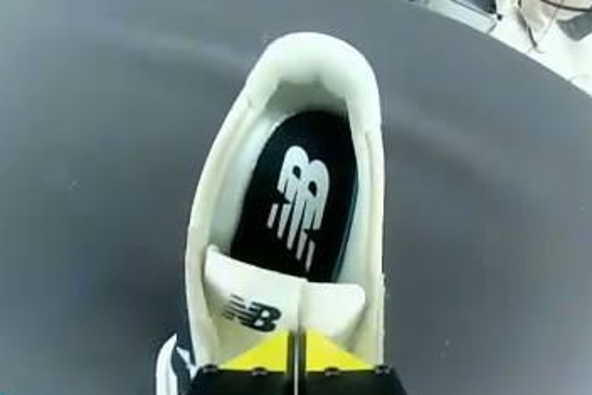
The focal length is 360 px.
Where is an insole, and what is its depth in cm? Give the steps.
Location: (293, 227)
Opposite edges: (251, 177), (351, 205)
Span in pixels = sqrt((351 - 251)**2 + (205 - 177)**2) = 104 px
Physical span ~ 4.4 cm
Distance from the camera = focal length * physical span / span in pixels = 360 * 4.4 / 104 = 15.2 cm
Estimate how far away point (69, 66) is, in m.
0.222
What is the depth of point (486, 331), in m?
0.217
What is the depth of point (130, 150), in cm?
21.7
